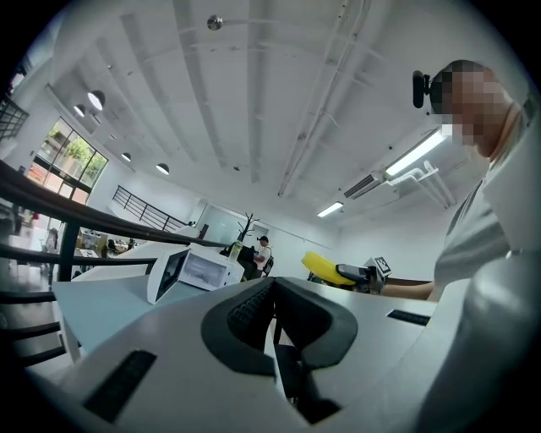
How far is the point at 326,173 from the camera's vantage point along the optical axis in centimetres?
302.3

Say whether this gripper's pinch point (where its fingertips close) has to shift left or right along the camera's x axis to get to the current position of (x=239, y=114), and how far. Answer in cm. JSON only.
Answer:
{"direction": "left", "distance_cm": 73.4}

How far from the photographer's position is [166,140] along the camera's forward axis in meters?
3.692

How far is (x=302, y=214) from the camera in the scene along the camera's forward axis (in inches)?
195.52

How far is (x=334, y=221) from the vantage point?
4.778m

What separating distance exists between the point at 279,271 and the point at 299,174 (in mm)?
3353

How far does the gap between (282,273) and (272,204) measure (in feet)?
8.670

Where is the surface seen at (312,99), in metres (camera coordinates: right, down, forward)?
(0.613, -1.753, 1.476)

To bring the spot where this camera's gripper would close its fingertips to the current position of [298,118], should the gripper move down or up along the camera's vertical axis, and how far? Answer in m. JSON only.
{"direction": "up", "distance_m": 1.926}

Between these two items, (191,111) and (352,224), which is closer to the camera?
(191,111)

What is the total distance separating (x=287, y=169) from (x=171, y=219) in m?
4.716

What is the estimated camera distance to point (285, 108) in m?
1.988

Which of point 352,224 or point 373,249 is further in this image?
point 352,224

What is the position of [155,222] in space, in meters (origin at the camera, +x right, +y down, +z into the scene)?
(-4.699, 0.274, 4.128)

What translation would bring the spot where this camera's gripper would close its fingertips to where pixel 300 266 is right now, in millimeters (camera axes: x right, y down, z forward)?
(1071, 1835, 4402)

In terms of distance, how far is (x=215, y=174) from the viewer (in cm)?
497.5

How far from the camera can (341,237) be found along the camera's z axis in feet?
15.109

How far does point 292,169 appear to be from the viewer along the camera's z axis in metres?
3.238

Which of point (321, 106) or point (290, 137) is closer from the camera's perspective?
point (321, 106)

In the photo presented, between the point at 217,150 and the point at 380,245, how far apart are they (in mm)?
5741

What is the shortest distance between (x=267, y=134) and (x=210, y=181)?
3.274 meters

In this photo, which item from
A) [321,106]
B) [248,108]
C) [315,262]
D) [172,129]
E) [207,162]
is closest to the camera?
[315,262]

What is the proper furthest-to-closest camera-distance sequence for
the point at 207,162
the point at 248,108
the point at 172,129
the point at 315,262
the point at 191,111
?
the point at 207,162 > the point at 172,129 > the point at 191,111 > the point at 248,108 > the point at 315,262

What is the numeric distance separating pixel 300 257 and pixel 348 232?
201.7cm

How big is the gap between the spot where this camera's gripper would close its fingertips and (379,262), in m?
0.355

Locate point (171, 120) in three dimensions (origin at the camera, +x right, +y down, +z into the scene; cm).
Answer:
(-304.2, -290.7, 274.2)

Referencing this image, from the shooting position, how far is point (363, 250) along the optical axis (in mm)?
3338
